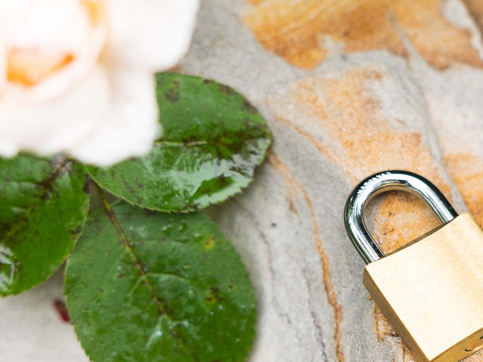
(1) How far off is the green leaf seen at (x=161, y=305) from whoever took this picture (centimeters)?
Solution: 29
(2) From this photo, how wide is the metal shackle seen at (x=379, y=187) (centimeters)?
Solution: 3
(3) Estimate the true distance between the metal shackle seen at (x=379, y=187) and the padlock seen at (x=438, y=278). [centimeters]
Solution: 3
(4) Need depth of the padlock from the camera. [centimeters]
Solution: 28
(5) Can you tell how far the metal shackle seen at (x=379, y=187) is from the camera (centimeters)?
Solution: 29
